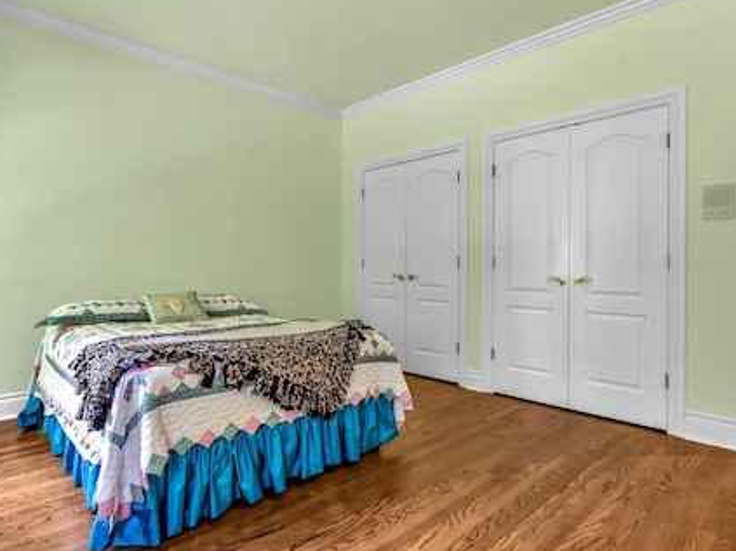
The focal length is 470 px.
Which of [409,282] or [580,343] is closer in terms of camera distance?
[580,343]

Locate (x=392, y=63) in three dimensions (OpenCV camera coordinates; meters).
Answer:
(0.21, -1.80, 3.93)

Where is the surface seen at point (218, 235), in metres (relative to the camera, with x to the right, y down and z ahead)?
(-1.32, -0.36, 4.17)

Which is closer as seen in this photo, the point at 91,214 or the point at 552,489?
the point at 552,489

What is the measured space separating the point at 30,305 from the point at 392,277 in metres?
2.92

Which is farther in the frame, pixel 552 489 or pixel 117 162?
pixel 117 162

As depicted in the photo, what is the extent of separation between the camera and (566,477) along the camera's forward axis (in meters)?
2.31

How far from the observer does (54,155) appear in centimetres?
334

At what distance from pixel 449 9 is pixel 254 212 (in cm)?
241

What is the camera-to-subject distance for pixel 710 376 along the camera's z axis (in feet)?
8.85

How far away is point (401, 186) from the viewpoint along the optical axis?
4.54 m

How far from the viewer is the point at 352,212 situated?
5.06m

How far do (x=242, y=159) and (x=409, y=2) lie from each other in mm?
2062

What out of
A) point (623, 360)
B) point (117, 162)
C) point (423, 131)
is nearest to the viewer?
point (623, 360)

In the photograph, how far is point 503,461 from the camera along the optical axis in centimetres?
249

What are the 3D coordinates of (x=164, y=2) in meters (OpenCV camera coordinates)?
(-1.33, -1.79, 3.06)

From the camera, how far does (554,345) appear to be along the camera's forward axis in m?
3.40

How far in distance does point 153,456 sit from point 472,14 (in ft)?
10.4

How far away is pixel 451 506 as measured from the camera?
2.04 metres

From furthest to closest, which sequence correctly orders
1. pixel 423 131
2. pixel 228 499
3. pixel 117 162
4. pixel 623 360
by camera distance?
pixel 423 131 → pixel 117 162 → pixel 623 360 → pixel 228 499

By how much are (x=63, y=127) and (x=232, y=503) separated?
2912 millimetres

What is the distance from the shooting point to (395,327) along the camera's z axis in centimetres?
464

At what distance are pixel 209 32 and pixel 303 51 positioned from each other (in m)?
0.71
